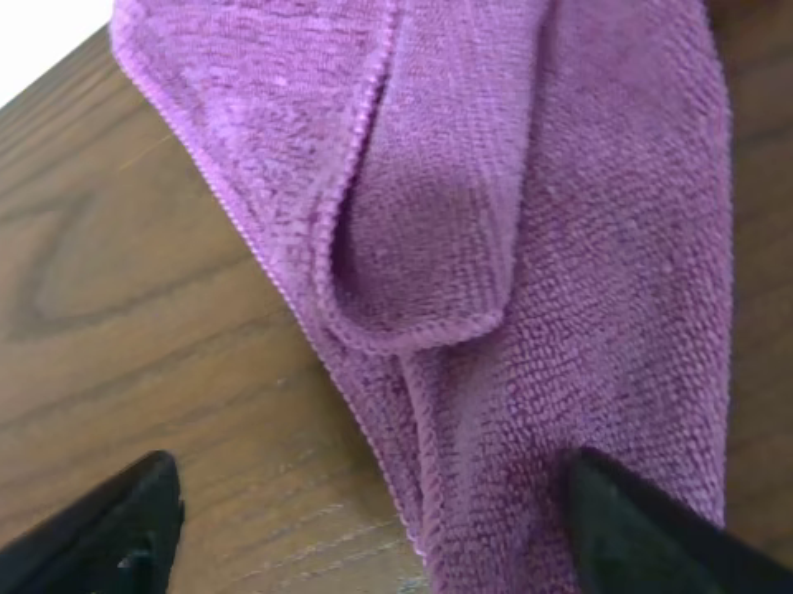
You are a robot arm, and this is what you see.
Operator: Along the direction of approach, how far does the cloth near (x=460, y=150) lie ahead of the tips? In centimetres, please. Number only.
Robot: 2.8
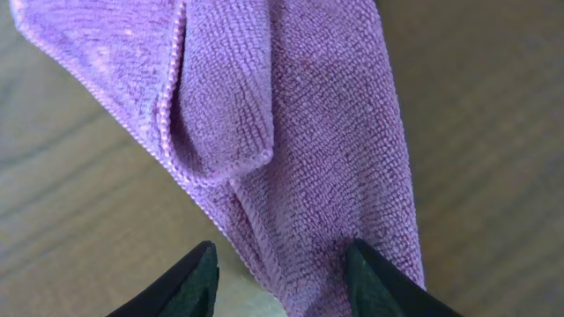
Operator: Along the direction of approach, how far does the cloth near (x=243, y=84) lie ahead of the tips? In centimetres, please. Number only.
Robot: 2.0
